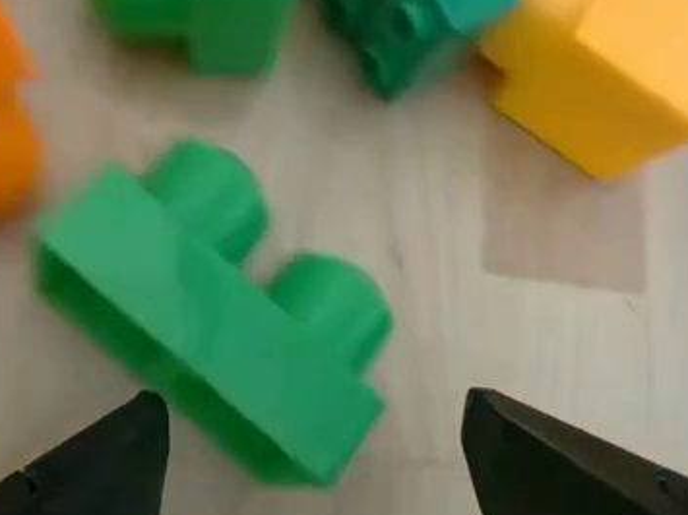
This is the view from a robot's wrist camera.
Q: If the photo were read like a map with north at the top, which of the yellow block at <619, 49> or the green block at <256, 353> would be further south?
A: the green block
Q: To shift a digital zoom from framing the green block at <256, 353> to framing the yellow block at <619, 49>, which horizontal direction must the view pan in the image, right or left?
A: right
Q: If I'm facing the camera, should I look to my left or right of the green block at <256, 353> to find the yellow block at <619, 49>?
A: left
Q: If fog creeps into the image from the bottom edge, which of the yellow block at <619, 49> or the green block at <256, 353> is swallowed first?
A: the green block
